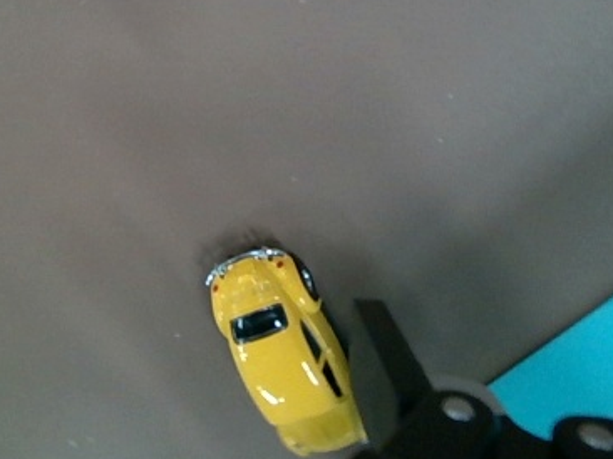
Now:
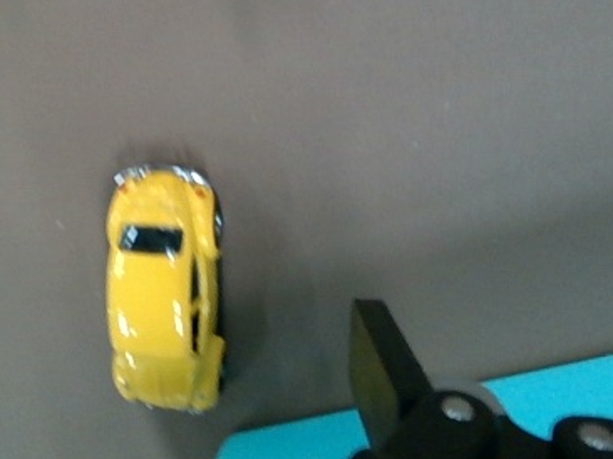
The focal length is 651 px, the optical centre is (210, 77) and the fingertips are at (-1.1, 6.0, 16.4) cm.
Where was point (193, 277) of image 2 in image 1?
[307, 336]
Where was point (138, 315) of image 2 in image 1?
[276, 385]
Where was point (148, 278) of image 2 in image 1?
[271, 353]
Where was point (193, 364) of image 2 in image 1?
[343, 405]
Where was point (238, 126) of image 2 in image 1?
[284, 192]
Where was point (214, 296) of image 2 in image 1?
[333, 341]
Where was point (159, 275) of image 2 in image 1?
[279, 347]
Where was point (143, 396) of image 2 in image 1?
[315, 448]
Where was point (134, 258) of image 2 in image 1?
[252, 342]
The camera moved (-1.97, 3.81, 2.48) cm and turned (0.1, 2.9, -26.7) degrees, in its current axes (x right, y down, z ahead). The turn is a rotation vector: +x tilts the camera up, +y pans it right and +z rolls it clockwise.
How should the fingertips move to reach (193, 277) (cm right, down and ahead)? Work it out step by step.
Match in image 1: (307, 336)
Lens distortion: small
Corrected for the turn = (307, 336) rotated by (-0.1, -2.9, 26.7) degrees = (148, 345)
Disparity in y = 345 - 277 = 68 px
Pixels from centre = 345 - 77 = 268 px
Depth = (focal length * move down - pixels from centre * move ahead) / disparity = (651 * 3.81 - 268 * 2.48) / 68 = (2480.31 - 664.64) / 68 = 1815.67 / 68 = 26.7 cm
Right of the camera = (x - centre x) * depth / focal length = (193 - 210) * 26.7 / 651 = -0.7 cm
Down from the camera = (y - centre y) * depth / focal length = (277 - 77) * 26.7 / 651 = 8.2 cm
Offset = (right, down, depth) - fingertips = (-0.7, 8.2, 26.7) - (-1.1, 6.0, 16.4) = (0.4, 2.2, 10.3) cm
Between the fingers? no
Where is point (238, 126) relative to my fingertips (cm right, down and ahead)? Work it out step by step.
Match in image 1: (284, 192)
Lens distortion: small
Corrected for the turn = (284, 192) rotated by (-0.1, -2.9, 26.7) degrees = (192, 206)
Disparity in y = 206 - 126 = 80 px
Pixels from centre = 206 - 77 = 129 px
Depth = (focal length * move down - pixels from centre * move ahead) / disparity = (651 * 3.81 - 129 * 2.48) / 80 = (2480.31 - 319.92) / 80 = 2160.39 / 80 = 27.0 cm
Right of the camera = (x - centre x) * depth / focal length = (238 - 210) * 27.0 / 651 = 1.2 cm
Down from the camera = (y - centre y) * depth / focal length = (126 - 77) * 27.0 / 651 = 2.0 cm
Offset = (right, down, depth) - fingertips = (1.2, 2.0, 27.0) - (-1.1, 6.0, 16.4) = (2.3, -4.0, 10.6) cm
Between the fingers? no
